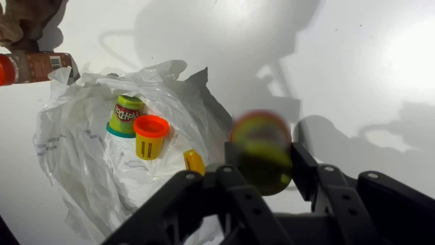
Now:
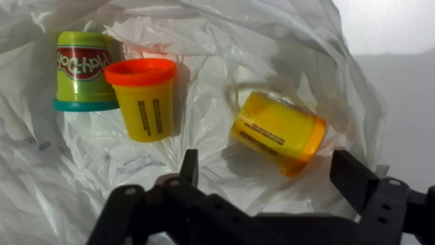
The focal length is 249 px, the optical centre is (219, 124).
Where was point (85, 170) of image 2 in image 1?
[108, 156]
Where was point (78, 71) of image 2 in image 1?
[122, 117]
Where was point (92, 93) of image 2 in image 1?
[125, 129]
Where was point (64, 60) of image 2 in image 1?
[118, 110]
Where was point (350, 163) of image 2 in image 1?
on the gripper
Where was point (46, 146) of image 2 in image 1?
[94, 137]
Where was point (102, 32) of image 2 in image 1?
[139, 98]
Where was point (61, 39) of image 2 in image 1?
[119, 100]
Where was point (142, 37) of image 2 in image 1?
[156, 110]
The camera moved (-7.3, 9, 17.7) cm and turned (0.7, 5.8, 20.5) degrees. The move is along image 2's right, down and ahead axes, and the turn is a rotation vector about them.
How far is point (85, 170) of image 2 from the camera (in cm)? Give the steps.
Same point in image 1: (108, 156)
Lens distortion: small
Corrected for the turn = (108, 156) rotated by (-0.7, -5.8, -20.5) degrees = (97, 204)
Disparity in y = 204 - 170 = 34 px
Pixels from centre = 204 - 124 = 80 px
Depth = (focal length × move down - pixels from centre × move ahead) / disparity = (249 × 9 - 80 × 17.7) / 34 = (2241 - 1416) / 34 = 825 / 34 = 24.3 cm
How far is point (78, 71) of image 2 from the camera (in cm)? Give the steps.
Same point in image 1: (122, 117)
Lens distortion: small
Corrected for the turn = (122, 117) rotated by (-0.7, -5.8, -20.5) degrees = (97, 160)
Disparity in y = 160 - 71 = 89 px
Pixels from centre = 160 - 124 = 36 px
Depth = (focal length × move down - pixels from centre × move ahead) / disparity = (249 × 9 - 36 × 17.7) / 89 = (2241 - 637.2) / 89 = 1603.8 / 89 = 18.0 cm
